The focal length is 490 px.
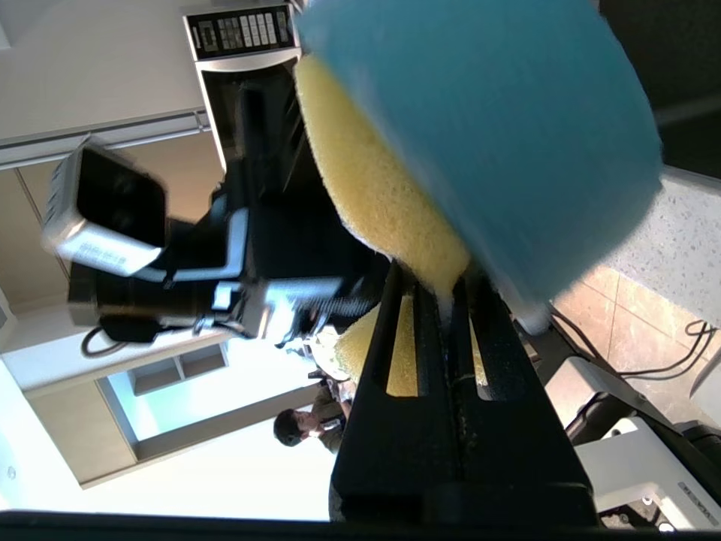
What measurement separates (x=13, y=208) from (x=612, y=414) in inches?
138.00

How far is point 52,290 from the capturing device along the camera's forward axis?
337.1 centimetres

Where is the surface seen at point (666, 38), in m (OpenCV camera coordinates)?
(0.264, -0.200, 0.401)

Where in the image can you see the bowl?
(501,128)

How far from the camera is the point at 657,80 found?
1.371 feet

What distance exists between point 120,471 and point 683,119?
4324 millimetres

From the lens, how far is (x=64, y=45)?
4.768ft

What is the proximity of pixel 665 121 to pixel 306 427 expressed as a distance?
2.999m

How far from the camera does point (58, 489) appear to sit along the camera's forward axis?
139.91 inches

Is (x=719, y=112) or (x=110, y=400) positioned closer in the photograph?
(x=719, y=112)

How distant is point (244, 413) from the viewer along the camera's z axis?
4224 mm

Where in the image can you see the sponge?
(373, 180)

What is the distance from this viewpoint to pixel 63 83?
1494mm

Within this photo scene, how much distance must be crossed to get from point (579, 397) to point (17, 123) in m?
1.708

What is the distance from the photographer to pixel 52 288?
11.026 ft

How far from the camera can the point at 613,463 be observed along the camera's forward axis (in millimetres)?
414

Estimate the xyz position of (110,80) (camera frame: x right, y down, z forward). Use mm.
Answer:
(-766, -584, 1527)

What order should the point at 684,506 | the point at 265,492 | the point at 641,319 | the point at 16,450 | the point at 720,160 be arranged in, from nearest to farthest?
the point at 720,160 → the point at 684,506 → the point at 641,319 → the point at 16,450 → the point at 265,492

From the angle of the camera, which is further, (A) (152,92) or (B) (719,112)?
(A) (152,92)
